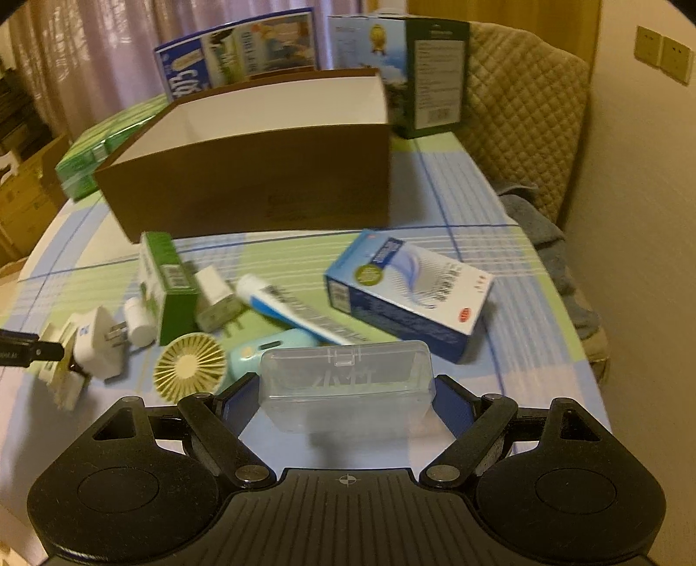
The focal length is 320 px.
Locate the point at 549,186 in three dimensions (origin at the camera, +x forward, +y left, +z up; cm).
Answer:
(68.3, -52.0, 29.5)

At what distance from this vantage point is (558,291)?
618 mm

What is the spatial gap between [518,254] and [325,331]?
0.22m

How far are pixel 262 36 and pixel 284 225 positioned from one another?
0.35 meters

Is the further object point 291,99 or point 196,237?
point 291,99

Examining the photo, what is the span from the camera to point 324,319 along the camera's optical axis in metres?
0.25

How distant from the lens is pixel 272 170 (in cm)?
28.5

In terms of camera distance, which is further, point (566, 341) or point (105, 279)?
point (105, 279)

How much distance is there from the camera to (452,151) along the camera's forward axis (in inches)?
17.34

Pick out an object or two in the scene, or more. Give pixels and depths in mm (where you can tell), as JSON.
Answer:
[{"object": "toothpaste tube", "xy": [296, 314], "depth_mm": 237}, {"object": "blue medicine box", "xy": [409, 292], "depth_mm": 231}, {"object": "clear plastic case", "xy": [348, 383]}, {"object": "open brown cardboard box", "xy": [261, 174], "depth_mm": 289}, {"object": "white charger", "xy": [218, 301], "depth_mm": 261}]

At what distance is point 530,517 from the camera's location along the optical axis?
40 millimetres

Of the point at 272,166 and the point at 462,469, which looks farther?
the point at 272,166

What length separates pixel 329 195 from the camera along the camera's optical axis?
30.7 cm

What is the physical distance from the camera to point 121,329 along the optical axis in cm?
24.9

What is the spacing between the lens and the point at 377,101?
43.0 centimetres

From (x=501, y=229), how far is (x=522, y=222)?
1.102 ft

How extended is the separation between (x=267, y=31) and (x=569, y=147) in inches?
28.12

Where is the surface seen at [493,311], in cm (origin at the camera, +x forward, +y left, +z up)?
(26.1, -12.6, -0.9)
